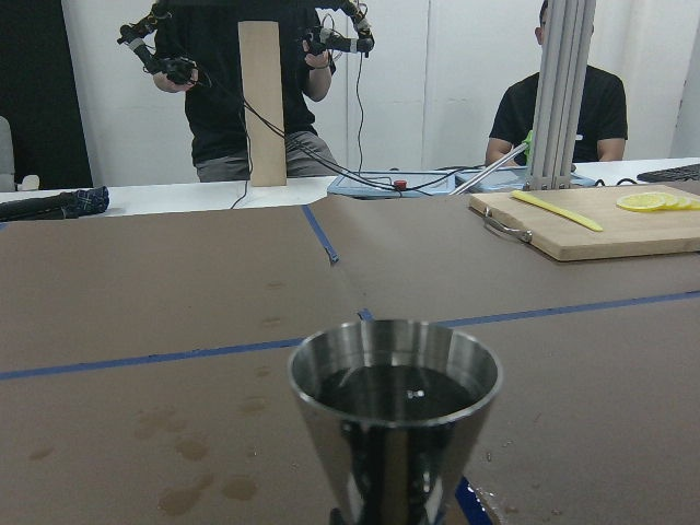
How far away from the viewer does point <621, 272> sit? I need it in inches. No need to be exact. Use a full sentence.
Answer:
From the viewpoint of this photo, point <621, 272> is 20in away.
Check which of point <220, 482> and point <261, 340> is farther from the camera. Use a full sentence.
Answer:
Of point <220, 482> and point <261, 340>, the more remote from the camera is point <261, 340>.
Relative to point <464, 268>, how far back does point <213, 242> sit? I need it in inches. No need to be exact. Use a full sentence.
Answer:
Taking point <464, 268> as the reference, point <213, 242> is farther away by 3in.
Pick the nearer of point <638, 242> and point <308, 195>. Use a full sentence.
Answer:
Looking at point <638, 242> and point <308, 195>, what sits nearer the lens is point <638, 242>.
